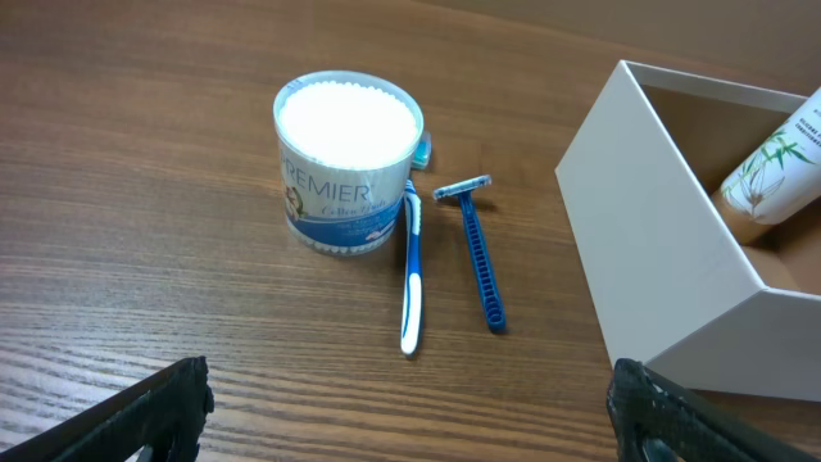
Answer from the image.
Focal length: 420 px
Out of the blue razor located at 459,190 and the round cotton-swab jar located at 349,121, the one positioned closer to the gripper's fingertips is the round cotton-swab jar.
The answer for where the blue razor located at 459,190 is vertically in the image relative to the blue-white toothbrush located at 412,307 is up.
